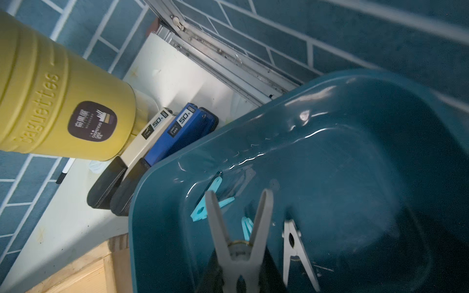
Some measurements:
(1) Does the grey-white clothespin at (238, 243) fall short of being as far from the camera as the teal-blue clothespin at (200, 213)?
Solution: Yes.
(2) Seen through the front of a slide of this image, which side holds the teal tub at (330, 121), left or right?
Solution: Right.
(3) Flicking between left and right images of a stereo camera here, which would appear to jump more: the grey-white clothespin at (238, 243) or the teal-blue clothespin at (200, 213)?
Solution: The grey-white clothespin.
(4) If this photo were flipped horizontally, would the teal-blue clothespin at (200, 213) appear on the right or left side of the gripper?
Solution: Right.
